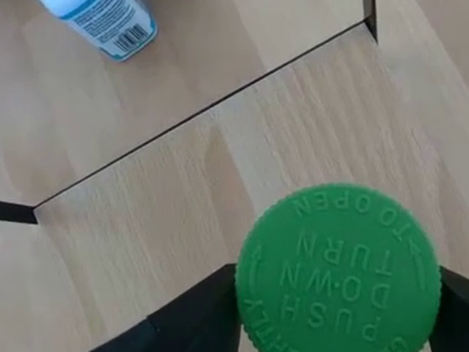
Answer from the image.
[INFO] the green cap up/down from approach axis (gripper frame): up 1.2 centimetres
